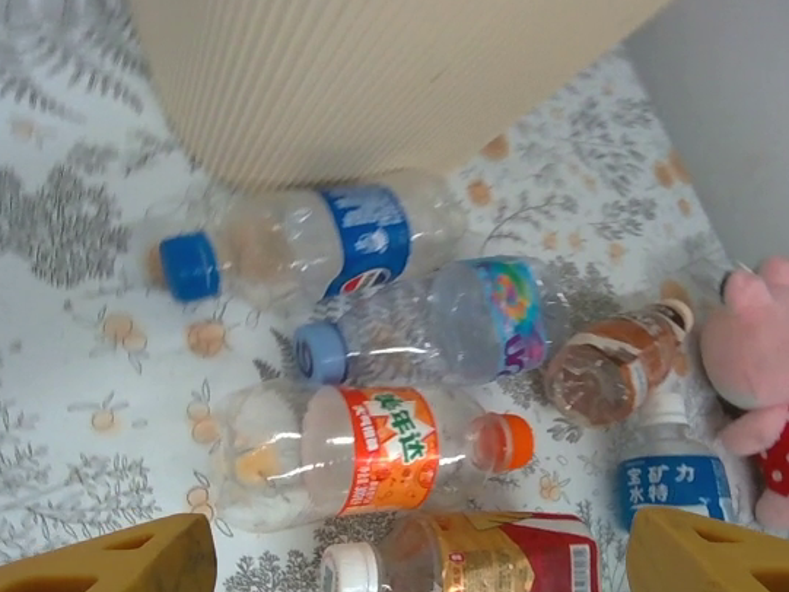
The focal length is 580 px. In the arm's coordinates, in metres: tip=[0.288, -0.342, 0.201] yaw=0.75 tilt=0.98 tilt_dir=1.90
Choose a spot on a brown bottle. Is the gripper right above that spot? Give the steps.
Brown bottle: pixel (608, 368)
Going straight down, the gripper lands at: (193, 566)
Gap right in the image: about 0.204 m
Gap up in the image: about 0.104 m
Image right, in the arm's axes = (cos(yaw), sin(yaw)) = (cos(0.75), sin(0.75)) = (0.732, 0.682)
Image up, in the arm's axes = (-sin(yaw), cos(yaw)) = (-0.682, 0.732)
Move = gap right * image right + gap up * image up = 0.204 * (0.732, 0.682) + 0.104 * (-0.682, 0.732) = (0.078, 0.215) m
Target = tip + move = (0.288, -0.342) + (0.078, 0.215) = (0.366, -0.127) m
Distance to move = sqrt(0.078^2 + 0.215^2) = 0.229 m
Lined up (within 0.02 m)? 0.229 >= 0.02, so no
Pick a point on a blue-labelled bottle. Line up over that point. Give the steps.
Blue-labelled bottle: pixel (667, 470)
Going straight down, the gripper lands at: (193, 566)
Gap right in the image: about 0.258 m
Gap up in the image: about 0.052 m
Image right, in the arm's axes = (cos(yaw), sin(yaw)) = (cos(0.75), sin(0.75)) = (0.732, 0.682)
Image up, in the arm's axes = (-sin(yaw), cos(yaw)) = (-0.682, 0.732)
Move = gap right * image right + gap up * image up = 0.258 * (0.732, 0.682) + 0.052 * (-0.682, 0.732) = (0.153, 0.214) m
Target = tip + move = (0.288, -0.342) + (0.153, 0.214) = (0.441, -0.128) m
Distance to move = sqrt(0.153^2 + 0.214^2) = 0.263 m
Already lined up (within 0.02 m)? 0.263 >= 0.02, so no
